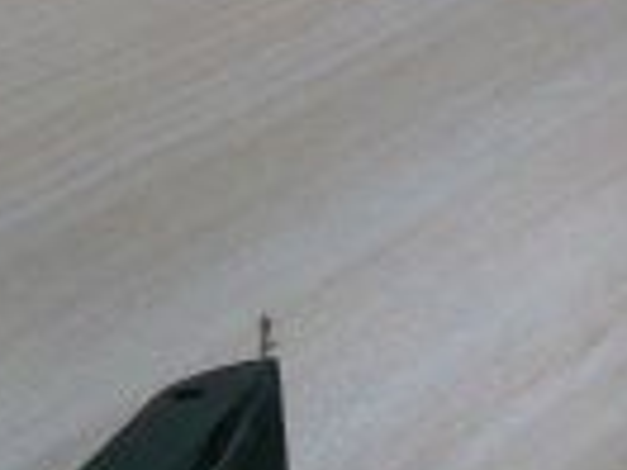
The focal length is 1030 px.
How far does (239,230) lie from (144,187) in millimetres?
14

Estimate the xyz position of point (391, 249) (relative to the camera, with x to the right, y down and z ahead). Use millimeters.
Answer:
(11, 2, 141)

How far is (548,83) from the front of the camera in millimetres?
157

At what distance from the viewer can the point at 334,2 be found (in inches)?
6.50

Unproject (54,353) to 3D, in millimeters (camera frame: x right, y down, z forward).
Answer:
(-30, 15, 134)

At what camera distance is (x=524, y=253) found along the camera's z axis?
14.0cm

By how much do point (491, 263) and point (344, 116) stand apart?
0.103 feet

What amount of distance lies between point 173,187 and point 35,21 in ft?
0.114

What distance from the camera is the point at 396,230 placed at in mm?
143

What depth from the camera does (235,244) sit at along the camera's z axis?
5.58 inches

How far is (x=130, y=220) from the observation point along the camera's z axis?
144mm

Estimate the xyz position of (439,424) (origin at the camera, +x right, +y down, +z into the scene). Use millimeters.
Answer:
(16, 24, 127)

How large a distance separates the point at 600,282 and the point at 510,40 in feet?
0.146

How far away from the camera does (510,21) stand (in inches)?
6.44

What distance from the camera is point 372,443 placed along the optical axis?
12.6cm

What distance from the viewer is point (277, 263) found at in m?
0.140
